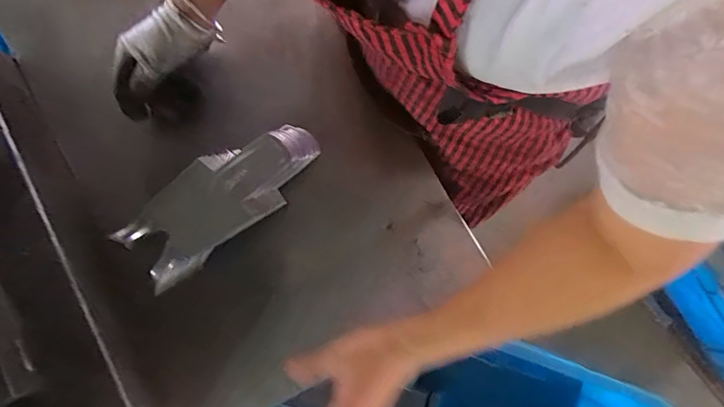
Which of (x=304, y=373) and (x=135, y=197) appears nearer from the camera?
(x=304, y=373)

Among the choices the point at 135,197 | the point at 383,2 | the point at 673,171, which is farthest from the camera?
the point at 135,197

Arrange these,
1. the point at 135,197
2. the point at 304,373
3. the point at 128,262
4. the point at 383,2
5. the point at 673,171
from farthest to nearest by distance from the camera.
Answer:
the point at 135,197
the point at 128,262
the point at 304,373
the point at 383,2
the point at 673,171

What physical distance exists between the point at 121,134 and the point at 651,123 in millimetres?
517

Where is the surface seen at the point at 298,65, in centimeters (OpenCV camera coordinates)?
(-7.2, -15.8, 48.2)

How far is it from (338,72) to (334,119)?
5.5 cm

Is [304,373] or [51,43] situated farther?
[51,43]

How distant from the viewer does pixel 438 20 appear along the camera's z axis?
0.23 meters

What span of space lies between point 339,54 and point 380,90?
0.243 ft

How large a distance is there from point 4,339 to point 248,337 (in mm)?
197

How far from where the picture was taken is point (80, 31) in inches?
19.13

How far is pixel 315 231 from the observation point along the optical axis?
45.3 cm

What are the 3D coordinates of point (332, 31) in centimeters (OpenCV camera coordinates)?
(-3.3, -19.9, 48.5)

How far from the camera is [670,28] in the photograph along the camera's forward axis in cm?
14.5

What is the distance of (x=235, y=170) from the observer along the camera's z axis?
0.40 meters

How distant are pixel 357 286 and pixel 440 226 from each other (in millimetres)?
111

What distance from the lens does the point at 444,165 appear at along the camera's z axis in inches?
18.49

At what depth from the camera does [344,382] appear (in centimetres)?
34.8

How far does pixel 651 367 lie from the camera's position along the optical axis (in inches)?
40.58

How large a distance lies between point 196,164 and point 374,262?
20.4cm

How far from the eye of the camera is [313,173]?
1.509ft

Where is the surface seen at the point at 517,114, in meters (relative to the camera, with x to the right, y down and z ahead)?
(0.148, -0.084, 0.389)

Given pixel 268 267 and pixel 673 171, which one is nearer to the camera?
pixel 673 171
